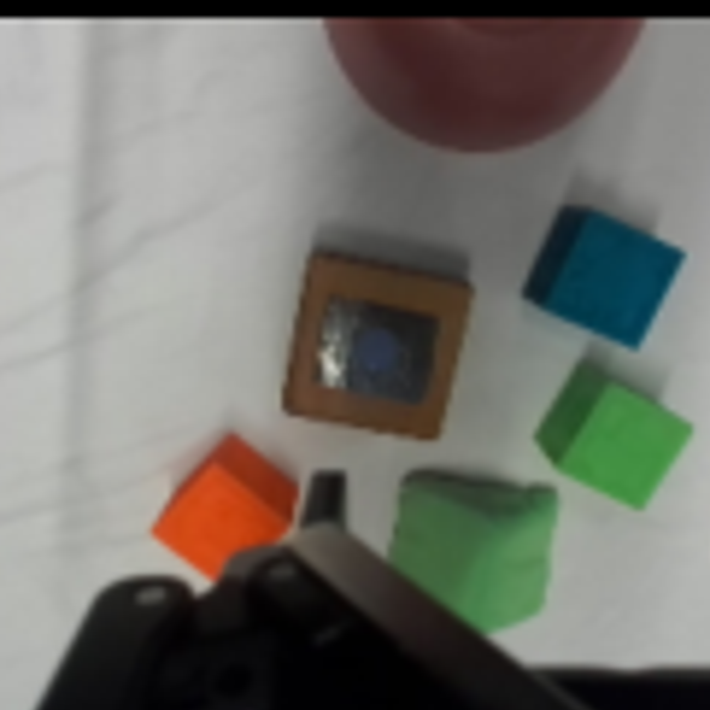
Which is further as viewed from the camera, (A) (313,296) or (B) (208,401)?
(B) (208,401)

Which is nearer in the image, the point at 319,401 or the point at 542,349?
the point at 319,401

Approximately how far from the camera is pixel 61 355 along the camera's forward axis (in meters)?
0.42

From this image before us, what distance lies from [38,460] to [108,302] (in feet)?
0.35

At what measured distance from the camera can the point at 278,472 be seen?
0.43 meters

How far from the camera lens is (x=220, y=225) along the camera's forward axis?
0.40 metres

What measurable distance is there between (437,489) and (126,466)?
186 millimetres

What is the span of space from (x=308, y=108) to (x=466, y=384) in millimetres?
178

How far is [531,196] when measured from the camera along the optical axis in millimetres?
398

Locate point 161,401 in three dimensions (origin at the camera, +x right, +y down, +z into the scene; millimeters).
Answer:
(-113, 28, 421)

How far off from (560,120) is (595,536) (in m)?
0.25

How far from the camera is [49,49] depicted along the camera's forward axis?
38.4 centimetres

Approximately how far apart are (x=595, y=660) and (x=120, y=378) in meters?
0.35

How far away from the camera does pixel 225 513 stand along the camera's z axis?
0.38 m

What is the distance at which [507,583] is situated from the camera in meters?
0.41

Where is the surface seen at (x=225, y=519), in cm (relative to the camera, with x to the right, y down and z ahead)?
(-6.9, 8.9, 38.4)

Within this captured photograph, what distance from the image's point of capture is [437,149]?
0.39 m

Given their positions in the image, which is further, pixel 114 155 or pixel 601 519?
pixel 601 519

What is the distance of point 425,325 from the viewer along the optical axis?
375 mm

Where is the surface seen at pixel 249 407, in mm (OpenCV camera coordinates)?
(-62, 32, 422)

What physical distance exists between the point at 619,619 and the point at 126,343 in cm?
35.5
